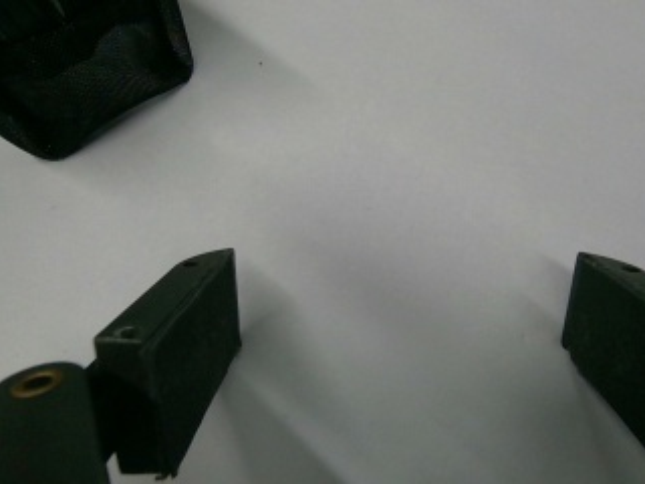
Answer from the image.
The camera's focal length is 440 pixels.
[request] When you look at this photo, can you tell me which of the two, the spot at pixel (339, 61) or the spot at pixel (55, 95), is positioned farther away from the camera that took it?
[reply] the spot at pixel (339, 61)
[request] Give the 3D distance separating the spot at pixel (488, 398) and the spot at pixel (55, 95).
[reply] 13.3 centimetres
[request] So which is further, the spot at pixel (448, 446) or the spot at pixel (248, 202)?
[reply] the spot at pixel (248, 202)
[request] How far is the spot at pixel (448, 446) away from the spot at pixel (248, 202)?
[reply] 7.8 centimetres
